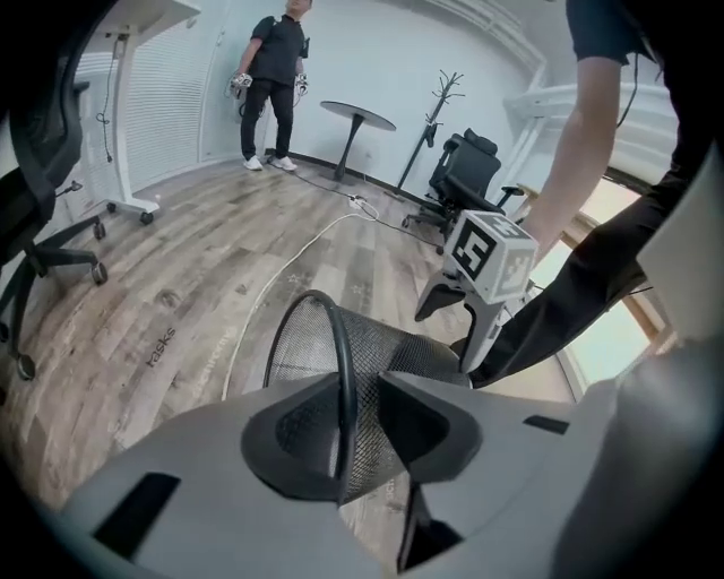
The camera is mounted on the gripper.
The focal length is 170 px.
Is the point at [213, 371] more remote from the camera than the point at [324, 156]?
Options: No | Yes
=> No
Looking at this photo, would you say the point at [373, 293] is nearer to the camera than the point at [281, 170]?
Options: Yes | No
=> Yes
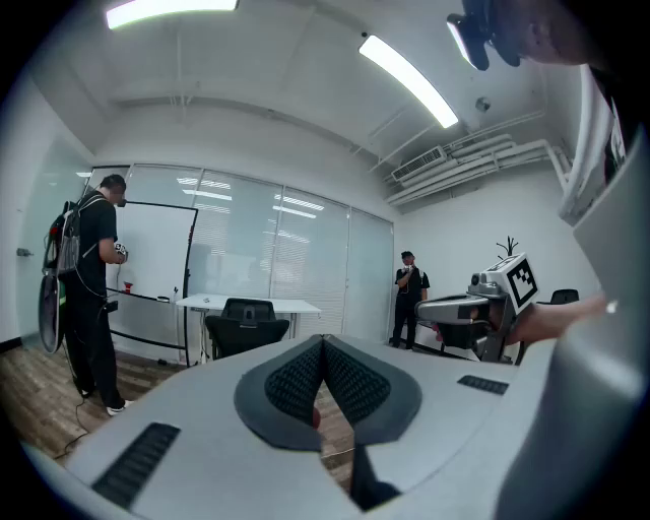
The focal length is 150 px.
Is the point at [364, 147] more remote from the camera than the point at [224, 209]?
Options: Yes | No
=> Yes
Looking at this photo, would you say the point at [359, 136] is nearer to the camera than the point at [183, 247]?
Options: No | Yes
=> No
